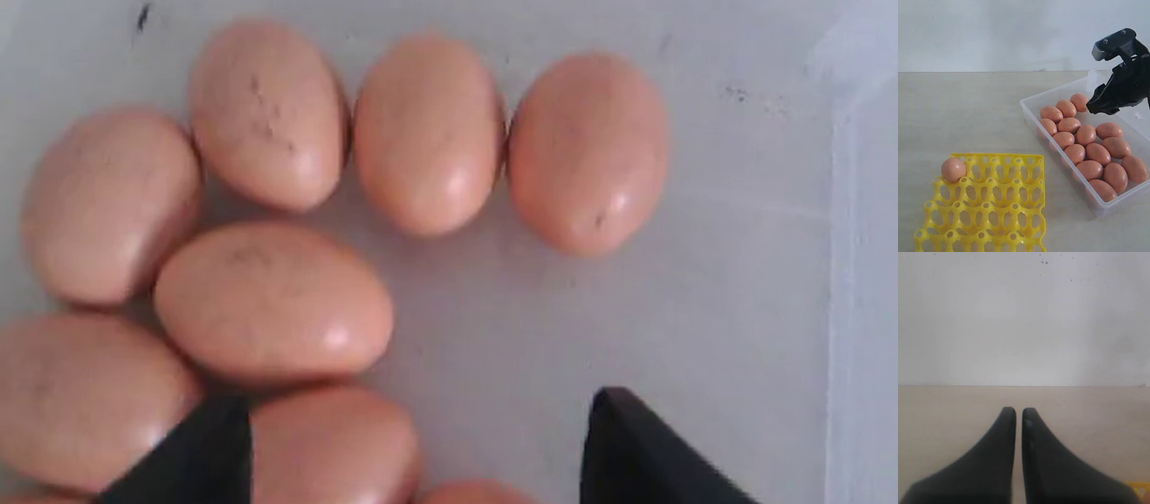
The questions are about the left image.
Prompt: how far is the hand from the brown eggs at pixel x=273, y=303 at the finger tips
a: 0.084 m
b: 0.046 m
Response: a

